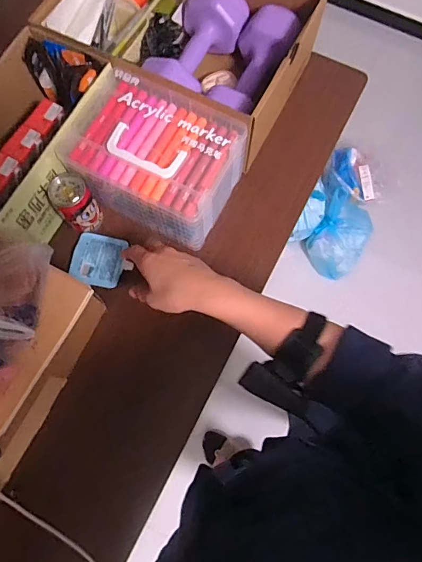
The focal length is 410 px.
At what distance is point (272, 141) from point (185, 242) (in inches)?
9.01

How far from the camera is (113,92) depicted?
568 millimetres

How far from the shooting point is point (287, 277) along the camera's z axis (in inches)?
67.00

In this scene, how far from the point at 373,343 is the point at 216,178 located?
0.906 feet

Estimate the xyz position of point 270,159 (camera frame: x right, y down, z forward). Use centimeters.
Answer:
(9.6, -19.8, 66.7)

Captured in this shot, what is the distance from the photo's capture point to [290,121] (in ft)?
2.23

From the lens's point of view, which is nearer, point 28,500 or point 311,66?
point 28,500

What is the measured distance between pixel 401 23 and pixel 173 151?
2080 millimetres

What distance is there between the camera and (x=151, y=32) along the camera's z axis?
0.65 m

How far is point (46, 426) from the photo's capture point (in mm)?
569

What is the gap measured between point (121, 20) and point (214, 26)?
0.15m

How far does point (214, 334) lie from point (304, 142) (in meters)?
0.36

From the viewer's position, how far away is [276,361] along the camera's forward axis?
17.00 inches

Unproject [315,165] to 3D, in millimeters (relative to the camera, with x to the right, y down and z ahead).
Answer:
(172, -190, 672)

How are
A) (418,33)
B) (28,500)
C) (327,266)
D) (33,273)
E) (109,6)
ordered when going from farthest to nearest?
(418,33) > (327,266) > (109,6) > (28,500) > (33,273)

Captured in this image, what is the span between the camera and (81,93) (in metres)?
0.55

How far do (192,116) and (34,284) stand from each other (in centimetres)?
29.8

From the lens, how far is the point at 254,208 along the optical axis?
2.136ft

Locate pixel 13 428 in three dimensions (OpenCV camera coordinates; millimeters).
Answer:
(-229, 171, 485)

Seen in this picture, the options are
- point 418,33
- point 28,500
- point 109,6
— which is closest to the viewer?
point 28,500

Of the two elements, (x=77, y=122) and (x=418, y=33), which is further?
(x=418, y=33)

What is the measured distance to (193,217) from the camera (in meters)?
0.51

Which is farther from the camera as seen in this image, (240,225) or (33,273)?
(240,225)
